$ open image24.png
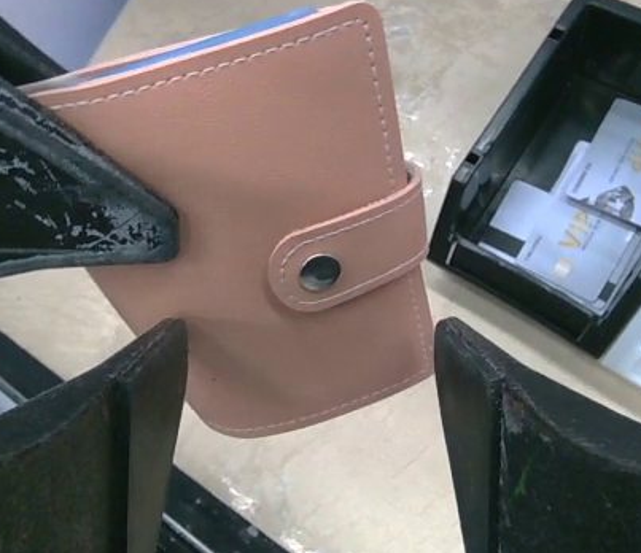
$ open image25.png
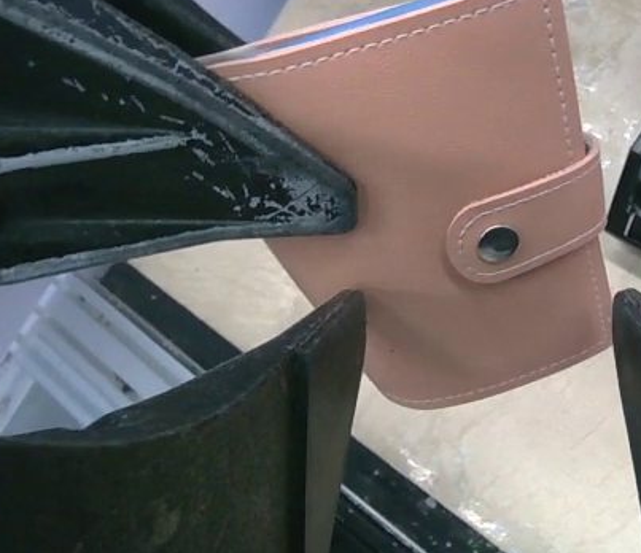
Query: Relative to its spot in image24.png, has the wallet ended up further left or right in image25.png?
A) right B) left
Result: A)
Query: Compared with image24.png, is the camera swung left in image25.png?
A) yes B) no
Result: A)
